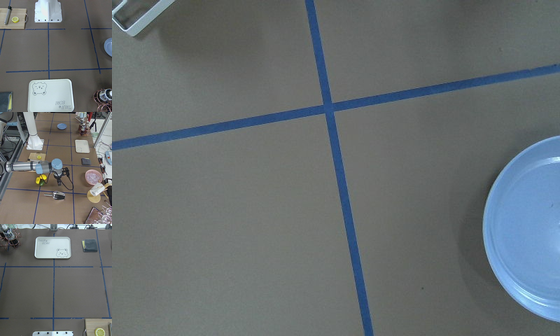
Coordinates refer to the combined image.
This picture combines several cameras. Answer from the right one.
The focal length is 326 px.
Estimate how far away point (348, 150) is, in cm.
36.2
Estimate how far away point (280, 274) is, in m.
0.359
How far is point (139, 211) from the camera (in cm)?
35.7
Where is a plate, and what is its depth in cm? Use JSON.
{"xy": [532, 232], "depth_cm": 36.2}
